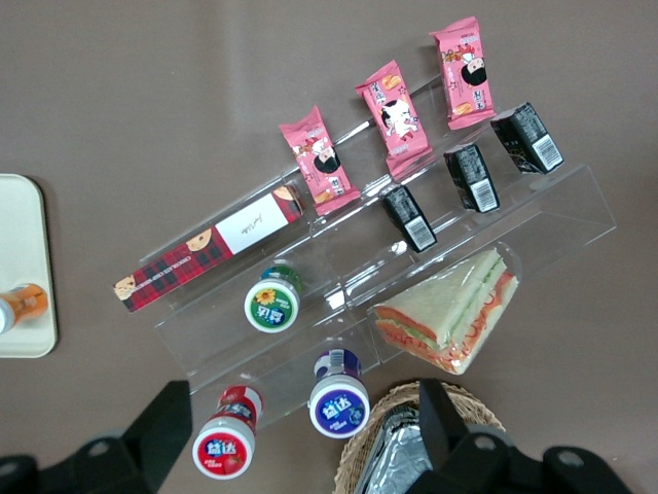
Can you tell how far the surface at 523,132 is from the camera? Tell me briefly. Roughly 0.399 m from the viewpoint.
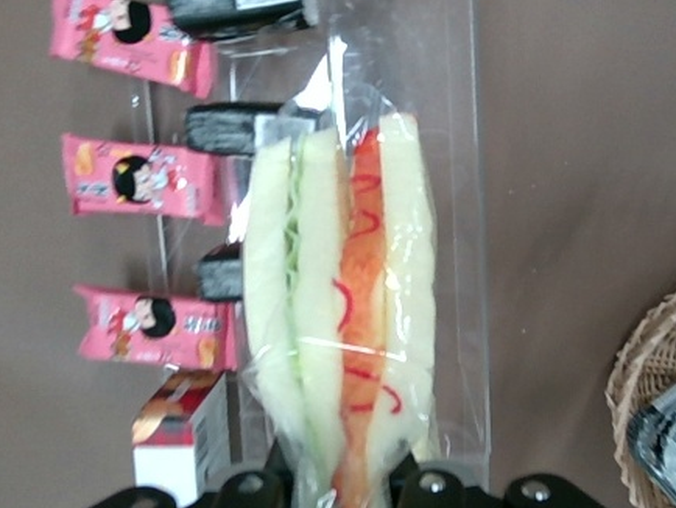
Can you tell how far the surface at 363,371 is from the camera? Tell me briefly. Roughly 0.132 m from the viewpoint.
